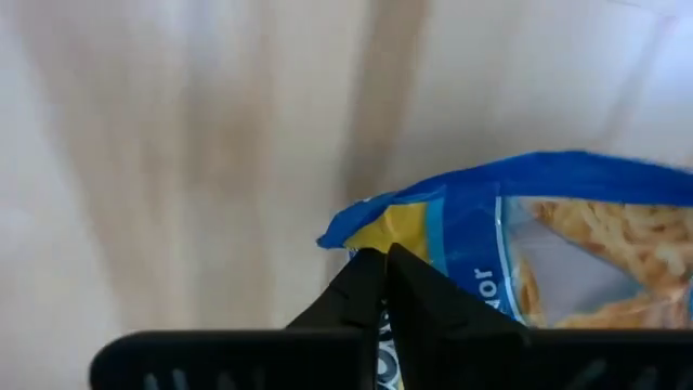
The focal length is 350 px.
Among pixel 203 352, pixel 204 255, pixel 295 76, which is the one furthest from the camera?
pixel 204 255

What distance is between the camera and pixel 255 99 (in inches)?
5.12

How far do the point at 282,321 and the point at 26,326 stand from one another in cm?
12.2

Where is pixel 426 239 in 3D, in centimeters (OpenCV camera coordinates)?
(2.5, 1.3, 11.4)

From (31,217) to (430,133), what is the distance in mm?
166

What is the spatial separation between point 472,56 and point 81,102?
0.465 ft

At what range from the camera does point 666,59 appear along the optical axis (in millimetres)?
138

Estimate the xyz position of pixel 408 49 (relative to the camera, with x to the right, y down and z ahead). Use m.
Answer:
(0.021, -0.053, 0.124)

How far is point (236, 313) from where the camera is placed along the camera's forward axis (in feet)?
0.606

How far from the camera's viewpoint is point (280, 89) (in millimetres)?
129

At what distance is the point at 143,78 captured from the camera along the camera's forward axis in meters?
0.122

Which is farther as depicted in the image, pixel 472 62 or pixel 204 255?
pixel 204 255

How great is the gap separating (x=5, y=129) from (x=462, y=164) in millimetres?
174

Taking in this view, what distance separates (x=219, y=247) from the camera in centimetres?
16.2

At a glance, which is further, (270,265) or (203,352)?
(270,265)

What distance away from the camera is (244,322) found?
0.621 ft

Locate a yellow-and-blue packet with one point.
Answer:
(520, 255)

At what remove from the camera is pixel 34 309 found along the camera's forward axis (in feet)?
0.539
